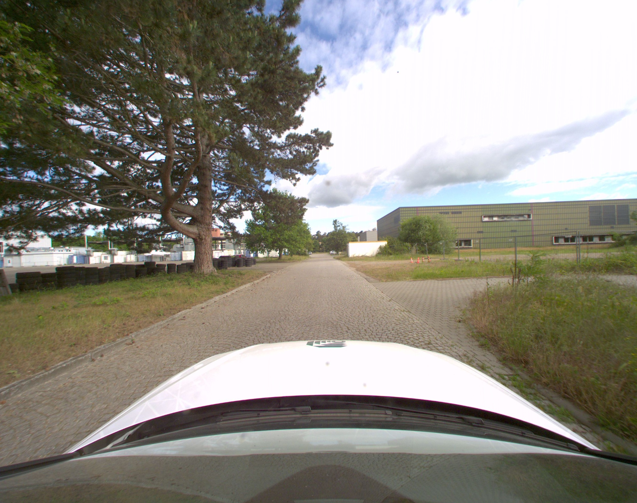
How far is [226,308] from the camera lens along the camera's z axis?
692cm

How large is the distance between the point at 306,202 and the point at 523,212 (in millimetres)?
56399

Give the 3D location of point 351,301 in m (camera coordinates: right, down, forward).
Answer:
(0.83, 1.48, 6.97)

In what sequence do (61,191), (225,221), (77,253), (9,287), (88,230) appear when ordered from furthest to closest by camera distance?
(77,253) > (225,221) > (88,230) > (9,287) > (61,191)

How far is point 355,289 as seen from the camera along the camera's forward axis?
9.05 metres

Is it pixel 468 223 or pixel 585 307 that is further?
pixel 468 223

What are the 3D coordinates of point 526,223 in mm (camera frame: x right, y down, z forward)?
(44440, -5725, 52017)

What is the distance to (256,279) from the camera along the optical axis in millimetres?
13317

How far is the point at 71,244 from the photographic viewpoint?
12.3 metres

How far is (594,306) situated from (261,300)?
7636mm

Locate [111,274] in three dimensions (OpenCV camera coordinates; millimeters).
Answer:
(-12405, 1392, 13956)

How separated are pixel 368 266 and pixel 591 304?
58.1 feet

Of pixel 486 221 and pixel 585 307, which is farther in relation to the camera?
pixel 486 221

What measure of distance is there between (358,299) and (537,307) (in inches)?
160

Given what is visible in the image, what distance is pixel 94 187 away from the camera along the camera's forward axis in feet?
33.3

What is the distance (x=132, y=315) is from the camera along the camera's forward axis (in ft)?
17.9

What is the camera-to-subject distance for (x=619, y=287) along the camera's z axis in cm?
505

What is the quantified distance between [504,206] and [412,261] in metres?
41.8

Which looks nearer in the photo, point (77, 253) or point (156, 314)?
point (156, 314)

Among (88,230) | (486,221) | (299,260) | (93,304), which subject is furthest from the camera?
(486,221)

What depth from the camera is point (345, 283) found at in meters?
11.0

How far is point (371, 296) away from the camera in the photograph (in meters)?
7.76

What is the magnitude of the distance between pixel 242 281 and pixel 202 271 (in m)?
2.87
